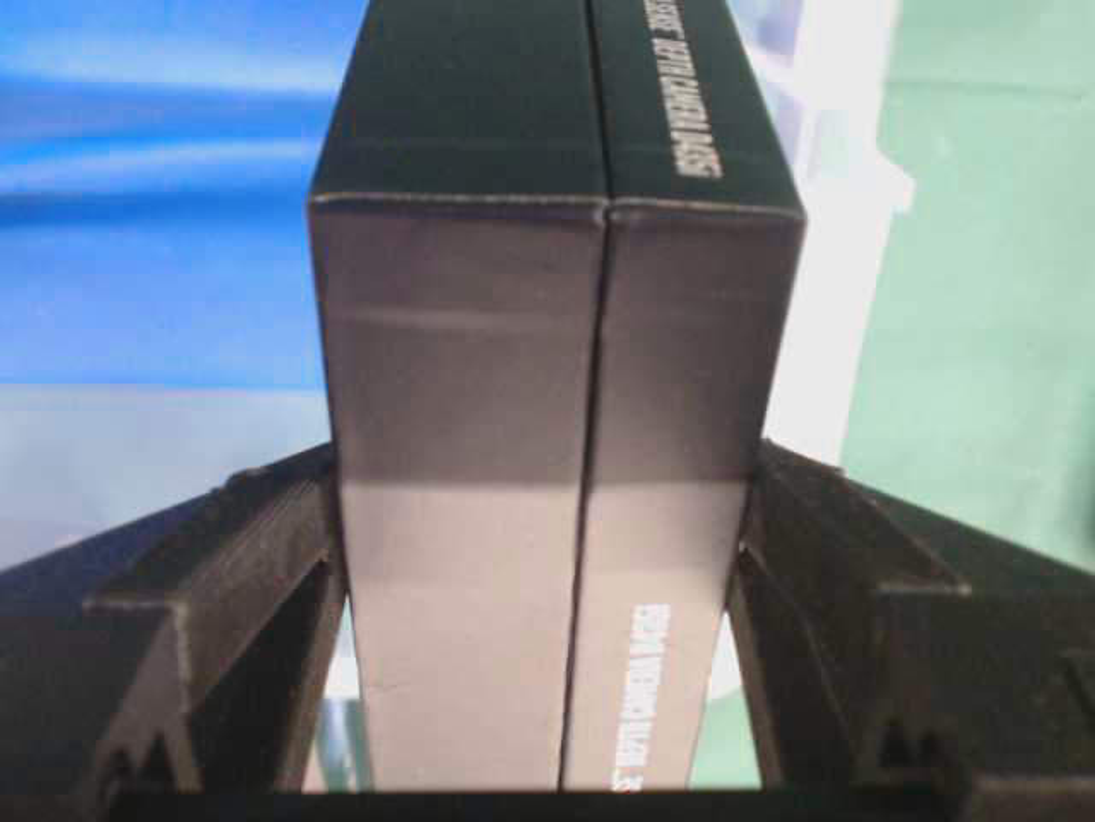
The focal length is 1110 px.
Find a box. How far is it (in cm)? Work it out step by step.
Pixel: (548, 343)
Edges: (329, 395), (767, 395)
Apparent size = 767 - 329 = 438 px
True size ≈ 4.9 cm
Depth = focal length * true size / apparent size = 1110 * 4.9 / 438 = 12.4 cm
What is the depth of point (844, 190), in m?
0.22
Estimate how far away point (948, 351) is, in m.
0.43
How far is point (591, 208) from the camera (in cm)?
10.8
